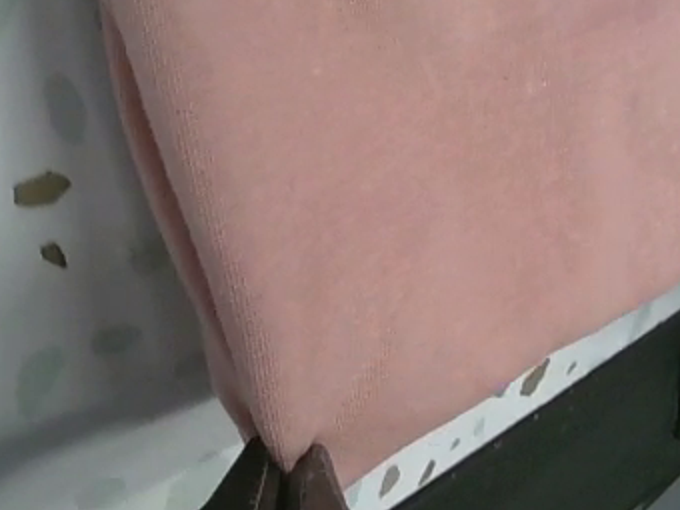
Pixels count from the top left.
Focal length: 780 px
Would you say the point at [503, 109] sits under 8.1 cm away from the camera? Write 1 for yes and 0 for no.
0

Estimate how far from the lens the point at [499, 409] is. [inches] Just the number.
11.1

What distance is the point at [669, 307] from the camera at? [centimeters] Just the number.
37.2

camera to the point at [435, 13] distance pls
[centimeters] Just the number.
17.0

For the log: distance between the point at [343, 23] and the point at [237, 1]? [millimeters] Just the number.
26

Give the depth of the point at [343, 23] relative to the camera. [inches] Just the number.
6.1

